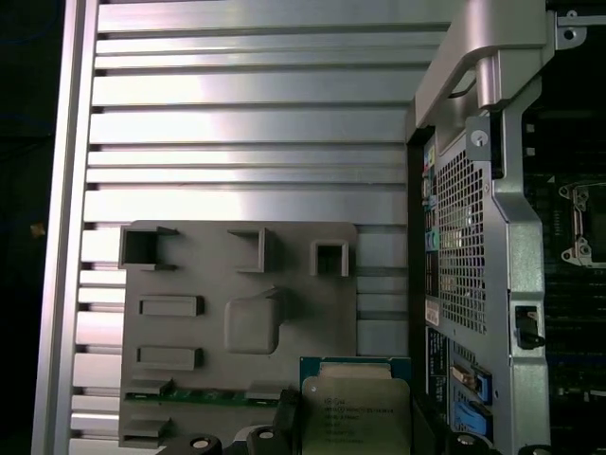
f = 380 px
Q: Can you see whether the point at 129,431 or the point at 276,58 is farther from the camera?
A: point at 276,58
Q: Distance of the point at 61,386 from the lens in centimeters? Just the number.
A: 35.7
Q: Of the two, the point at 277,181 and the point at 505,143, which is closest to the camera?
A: point at 505,143
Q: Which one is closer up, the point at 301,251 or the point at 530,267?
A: point at 530,267
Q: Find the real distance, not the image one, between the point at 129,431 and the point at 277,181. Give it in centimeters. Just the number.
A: 25.7
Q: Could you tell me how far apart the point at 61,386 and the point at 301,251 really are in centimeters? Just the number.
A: 26.7
